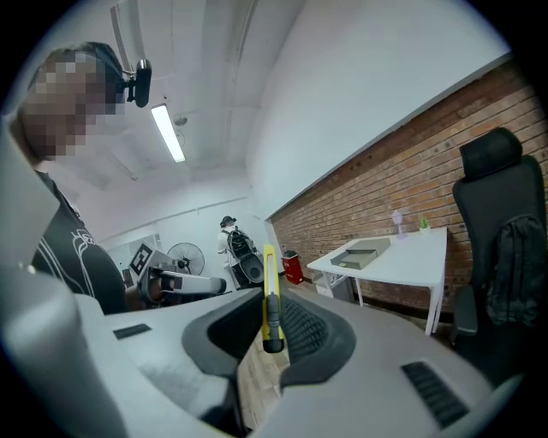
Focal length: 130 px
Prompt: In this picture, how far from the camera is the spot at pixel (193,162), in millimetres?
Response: 2447 mm

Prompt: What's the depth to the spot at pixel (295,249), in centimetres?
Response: 226 cm

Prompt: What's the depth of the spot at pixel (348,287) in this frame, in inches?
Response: 47 in

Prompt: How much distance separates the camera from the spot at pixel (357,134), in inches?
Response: 28 in

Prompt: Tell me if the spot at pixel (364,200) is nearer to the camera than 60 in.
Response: Yes

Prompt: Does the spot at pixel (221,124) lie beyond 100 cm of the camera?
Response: Yes

